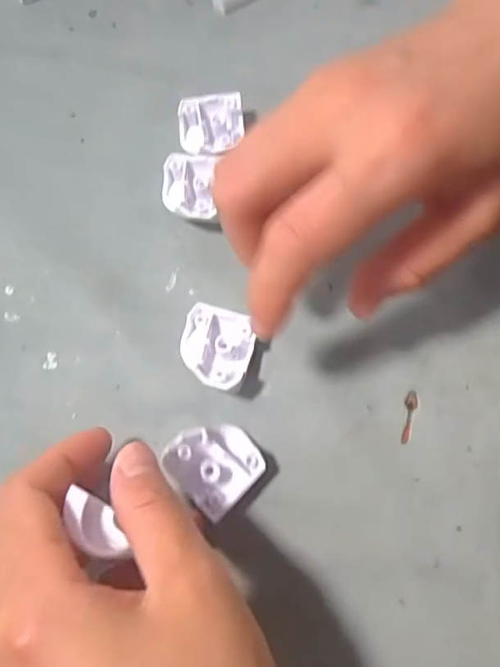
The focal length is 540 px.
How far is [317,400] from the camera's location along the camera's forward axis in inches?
9.13

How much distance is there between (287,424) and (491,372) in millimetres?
89

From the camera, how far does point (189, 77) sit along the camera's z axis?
0.271 m

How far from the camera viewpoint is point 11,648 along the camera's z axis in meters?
0.145

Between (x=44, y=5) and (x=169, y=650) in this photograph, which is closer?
(x=169, y=650)

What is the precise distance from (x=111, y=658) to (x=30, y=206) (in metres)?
0.192

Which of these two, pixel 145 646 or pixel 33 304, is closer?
pixel 145 646

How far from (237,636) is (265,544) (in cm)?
7.6

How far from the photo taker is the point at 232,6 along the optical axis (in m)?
0.273

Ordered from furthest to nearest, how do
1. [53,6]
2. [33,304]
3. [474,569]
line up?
[53,6]
[33,304]
[474,569]

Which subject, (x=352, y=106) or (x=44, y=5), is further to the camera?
(x=44, y=5)

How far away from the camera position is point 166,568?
157 mm

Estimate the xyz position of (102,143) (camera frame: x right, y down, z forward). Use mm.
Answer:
(-74, -96, 262)

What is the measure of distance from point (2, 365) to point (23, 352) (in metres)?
0.010

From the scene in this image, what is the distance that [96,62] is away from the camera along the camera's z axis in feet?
0.885

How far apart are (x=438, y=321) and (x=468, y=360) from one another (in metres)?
0.020

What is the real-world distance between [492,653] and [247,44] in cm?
29.3

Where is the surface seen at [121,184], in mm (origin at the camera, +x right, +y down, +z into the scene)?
(-63, -73, 257)

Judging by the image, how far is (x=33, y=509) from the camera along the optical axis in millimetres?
170

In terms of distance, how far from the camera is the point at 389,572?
0.720ft

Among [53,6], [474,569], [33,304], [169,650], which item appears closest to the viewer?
[169,650]

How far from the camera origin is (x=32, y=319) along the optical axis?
24.2cm

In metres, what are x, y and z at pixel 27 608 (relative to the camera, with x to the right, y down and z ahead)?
(-0.057, 0.069, 0.146)
